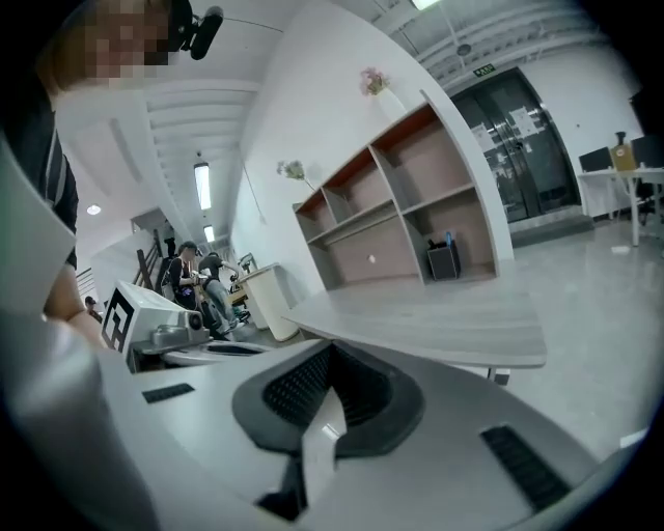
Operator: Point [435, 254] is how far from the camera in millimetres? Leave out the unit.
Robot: 315
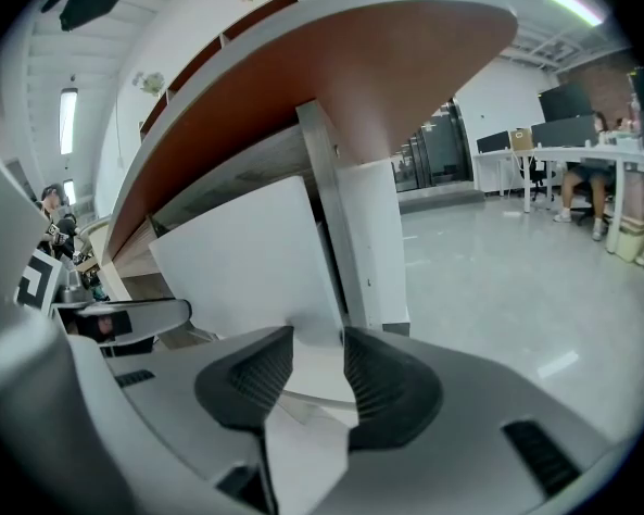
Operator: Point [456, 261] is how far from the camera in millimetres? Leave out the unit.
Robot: 684
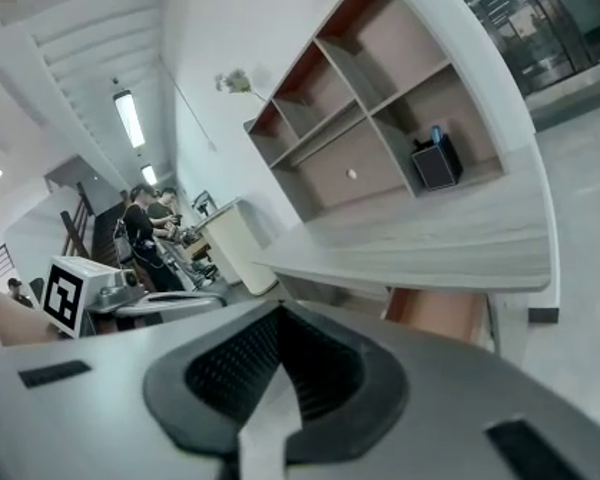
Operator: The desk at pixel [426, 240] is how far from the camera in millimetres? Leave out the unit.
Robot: 258
